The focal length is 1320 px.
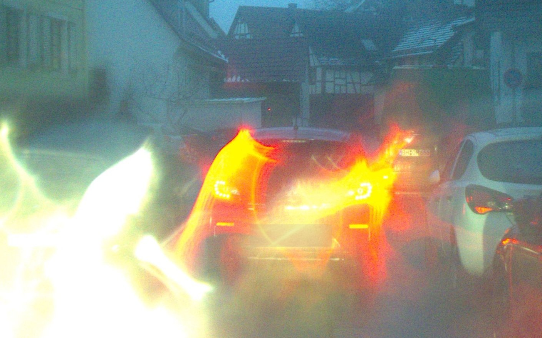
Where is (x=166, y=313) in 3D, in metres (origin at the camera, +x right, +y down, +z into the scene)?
(-1.03, 1.42, 13.06)

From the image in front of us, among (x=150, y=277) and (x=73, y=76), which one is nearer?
(x=150, y=277)

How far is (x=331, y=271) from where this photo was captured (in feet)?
38.0

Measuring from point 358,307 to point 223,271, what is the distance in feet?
4.05

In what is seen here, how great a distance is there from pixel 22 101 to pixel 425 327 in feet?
81.6

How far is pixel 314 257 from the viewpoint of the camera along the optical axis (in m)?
11.6

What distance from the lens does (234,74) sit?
6814 cm

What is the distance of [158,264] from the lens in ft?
44.3

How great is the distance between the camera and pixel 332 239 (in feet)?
37.8

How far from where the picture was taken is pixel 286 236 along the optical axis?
11.6 meters

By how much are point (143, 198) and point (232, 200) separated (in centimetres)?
190

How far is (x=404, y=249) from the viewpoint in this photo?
38.0 ft

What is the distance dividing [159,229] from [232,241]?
2.21 metres

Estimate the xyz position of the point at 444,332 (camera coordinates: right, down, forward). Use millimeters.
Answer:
(1301, 1220, 9914)

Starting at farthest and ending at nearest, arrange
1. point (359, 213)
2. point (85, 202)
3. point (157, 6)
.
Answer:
point (157, 6)
point (85, 202)
point (359, 213)

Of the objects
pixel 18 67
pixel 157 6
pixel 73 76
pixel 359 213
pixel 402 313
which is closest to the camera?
pixel 402 313

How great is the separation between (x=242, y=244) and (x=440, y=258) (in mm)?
1812

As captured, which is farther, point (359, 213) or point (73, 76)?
point (73, 76)

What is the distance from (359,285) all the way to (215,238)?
4.38 feet

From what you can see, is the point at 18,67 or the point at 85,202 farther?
the point at 18,67

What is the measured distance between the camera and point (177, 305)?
11.4 meters

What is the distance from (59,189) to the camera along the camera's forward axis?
13.2m

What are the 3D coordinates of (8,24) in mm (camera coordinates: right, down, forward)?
(-6524, -3568, 32718)
